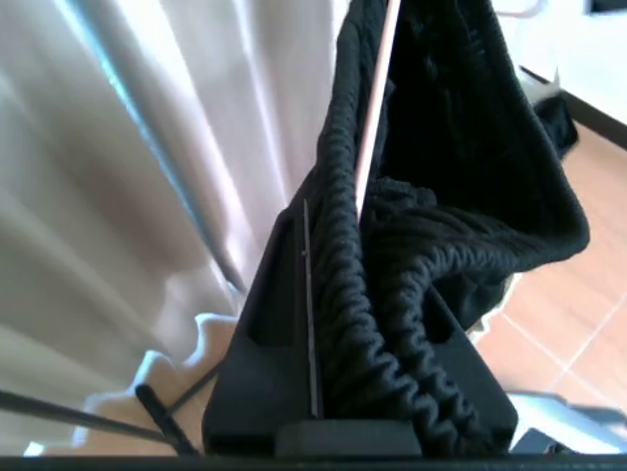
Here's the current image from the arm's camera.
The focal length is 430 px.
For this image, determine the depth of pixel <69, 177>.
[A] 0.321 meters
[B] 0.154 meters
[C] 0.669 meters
C
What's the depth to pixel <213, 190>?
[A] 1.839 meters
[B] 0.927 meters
B
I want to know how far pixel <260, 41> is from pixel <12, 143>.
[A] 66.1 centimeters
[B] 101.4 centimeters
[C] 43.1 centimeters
C
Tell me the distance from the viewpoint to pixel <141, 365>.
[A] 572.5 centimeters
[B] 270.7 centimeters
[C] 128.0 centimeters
C
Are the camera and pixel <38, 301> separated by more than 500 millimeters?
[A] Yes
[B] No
A
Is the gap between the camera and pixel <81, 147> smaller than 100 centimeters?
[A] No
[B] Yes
B
